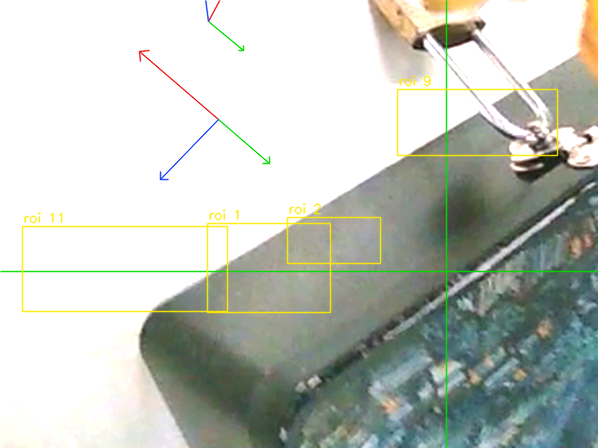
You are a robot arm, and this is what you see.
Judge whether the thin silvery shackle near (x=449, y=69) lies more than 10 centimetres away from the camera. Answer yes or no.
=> Yes
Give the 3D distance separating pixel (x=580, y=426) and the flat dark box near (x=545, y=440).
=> 1.4 centimetres
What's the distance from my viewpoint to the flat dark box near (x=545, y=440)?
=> 20.9 centimetres
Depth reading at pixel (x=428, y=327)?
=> 18.2 centimetres
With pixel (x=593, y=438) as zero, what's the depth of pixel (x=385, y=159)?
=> 5.7 centimetres
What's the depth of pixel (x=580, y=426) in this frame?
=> 21.6 centimetres
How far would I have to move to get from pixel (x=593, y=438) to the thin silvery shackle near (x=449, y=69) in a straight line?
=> 11.7 centimetres
